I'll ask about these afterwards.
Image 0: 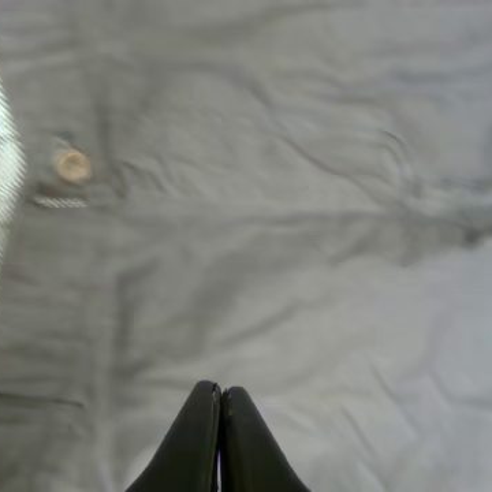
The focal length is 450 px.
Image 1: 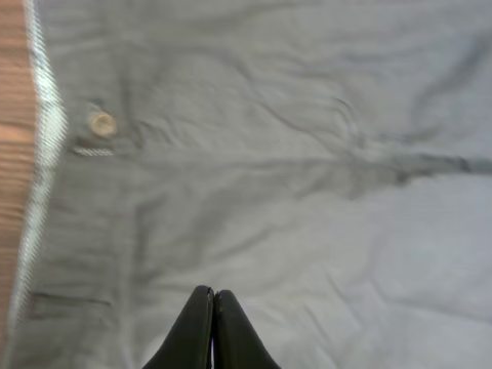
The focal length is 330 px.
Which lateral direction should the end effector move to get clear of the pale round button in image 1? right
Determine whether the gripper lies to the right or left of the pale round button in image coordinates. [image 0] right
